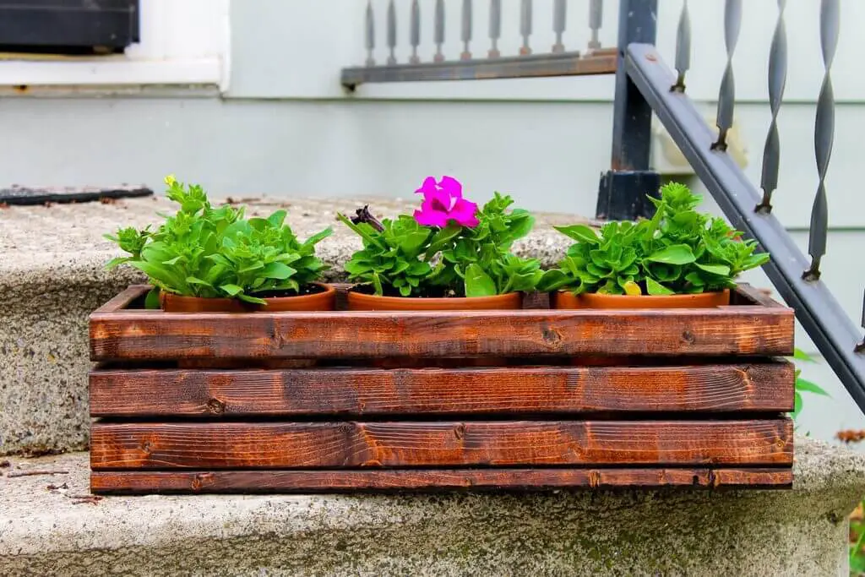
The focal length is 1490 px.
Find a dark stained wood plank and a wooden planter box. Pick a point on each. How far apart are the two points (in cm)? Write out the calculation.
Dark stained wood plank: at (437, 392), depth ≈ 131.2 cm
Wooden planter box: at (443, 400), depth ≈ 131.3 cm
Difference in the image plane ≈ 0.8 cm
Depth difference = 131.3 - 131.2 = 0.1 cm
Straight-line distance = √(difference in the image plane² + depth difference²) = √(0.8² + 0.1²) = 0.8 cm
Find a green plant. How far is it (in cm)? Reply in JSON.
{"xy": [655, 252], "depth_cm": 138.6}
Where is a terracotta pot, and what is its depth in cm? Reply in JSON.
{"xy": [639, 301], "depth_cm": 134.9}
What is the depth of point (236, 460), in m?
1.320
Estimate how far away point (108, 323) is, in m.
1.306
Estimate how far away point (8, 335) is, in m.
1.475
